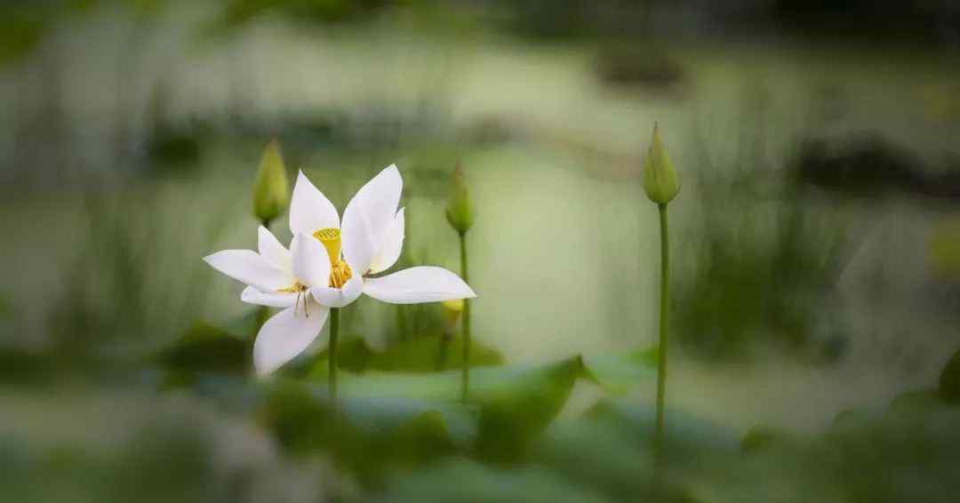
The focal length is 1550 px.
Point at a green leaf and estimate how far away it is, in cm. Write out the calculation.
Position in the image: (490, 394)
Endpoints: (313, 376), (564, 403)
Span in the image = √((564 - 313)² + (403 - 376)²) = 252 px
True span ≈ 20.4 cm
Distance from the camera = focal length · true span / span in the image = 1550 · 20.4 / 252 = 125.5 cm
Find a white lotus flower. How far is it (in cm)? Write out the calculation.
Position in the image: (332, 267)
Endpoints: (244, 301), (403, 236)
Span in the image = √((403 - 244)² + (301 - 236)²) = 172 px
True span ≈ 12.4 cm
Distance from the camera = focal length · true span / span in the image = 1550 · 12.4 / 172 = 111.7 cm
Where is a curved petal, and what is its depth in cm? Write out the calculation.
Position in the image: (418, 286)
Endpoints: (364, 287), (468, 286)
Span in the image = √((468 - 364)² + (287 - 286)²) = 104 px
True span ≈ 7.5 cm
Distance from the camera = focal length · true span / span in the image = 1550 · 7.5 / 104 = 111.8 cm
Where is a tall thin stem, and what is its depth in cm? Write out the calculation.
Position in the image: (663, 330)
Endpoints: (658, 458), (665, 204)
Span in the image = √((665 - 658)² + (458 - 204)²) = 254 px
True span ≈ 19.5 cm
Distance from the camera = focal length · true span / span in the image = 1550 · 19.5 / 254 = 119.0 cm
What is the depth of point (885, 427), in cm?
118.8
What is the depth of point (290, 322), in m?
1.112
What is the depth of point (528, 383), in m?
1.258
